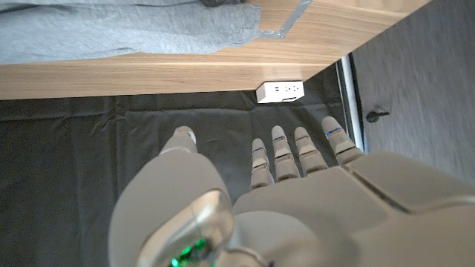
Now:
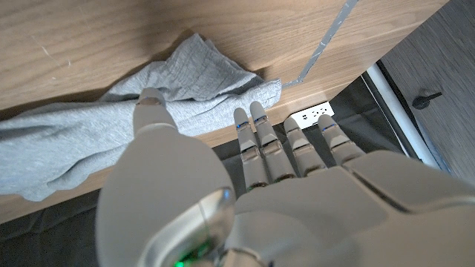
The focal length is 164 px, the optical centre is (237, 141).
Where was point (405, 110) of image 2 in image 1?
[359, 118]
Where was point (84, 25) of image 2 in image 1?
out of view
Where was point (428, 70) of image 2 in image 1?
[386, 89]
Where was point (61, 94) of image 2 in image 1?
out of view
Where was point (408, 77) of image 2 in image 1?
[370, 91]
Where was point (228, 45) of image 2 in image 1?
out of view
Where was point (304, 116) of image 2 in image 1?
[276, 88]
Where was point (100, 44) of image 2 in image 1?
out of view
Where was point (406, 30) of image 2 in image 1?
[389, 19]
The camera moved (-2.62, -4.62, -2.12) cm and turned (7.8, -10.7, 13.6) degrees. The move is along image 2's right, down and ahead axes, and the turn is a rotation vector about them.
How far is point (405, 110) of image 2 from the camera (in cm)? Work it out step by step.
Match in image 1: (359, 118)
Lens distortion: small
With the camera's turn undone = (359, 118) rotated by (-7.8, 10.7, -13.6) degrees = (402, 102)
Shift in y = 102 - 110 = -8 px, too small to triangulate
Depth ≈ 125.4 cm
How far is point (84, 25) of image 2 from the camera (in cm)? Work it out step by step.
Match in image 1: out of view, so can't triangulate
Depth ≈ 11.9 cm
